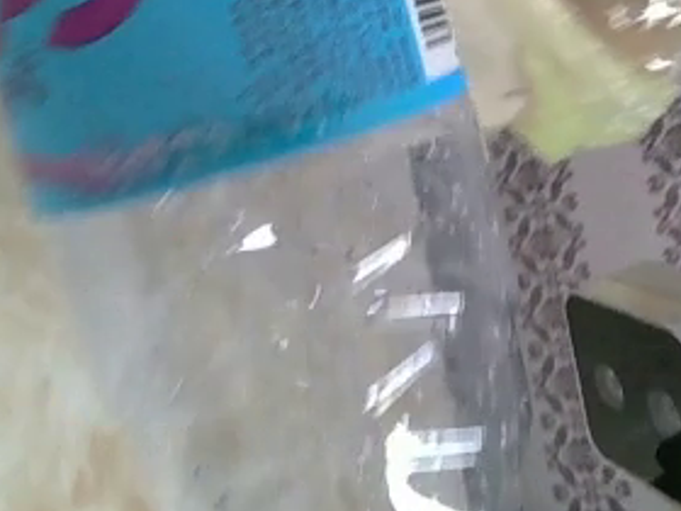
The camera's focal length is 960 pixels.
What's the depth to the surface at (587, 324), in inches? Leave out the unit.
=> 8.1
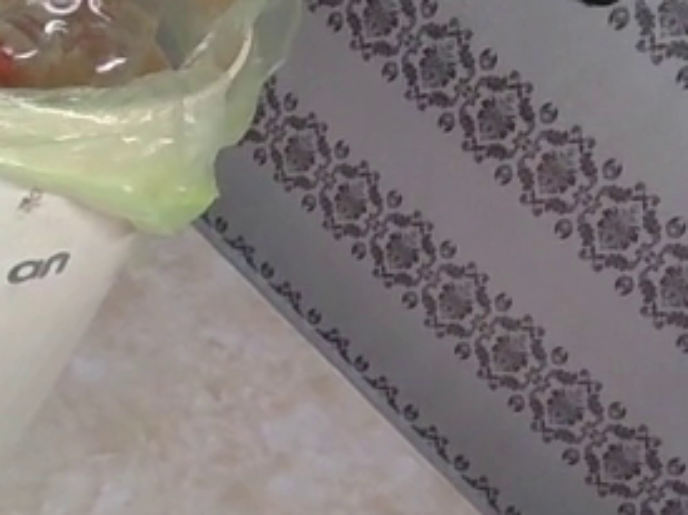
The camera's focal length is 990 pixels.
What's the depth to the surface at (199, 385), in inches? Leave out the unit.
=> 26.5
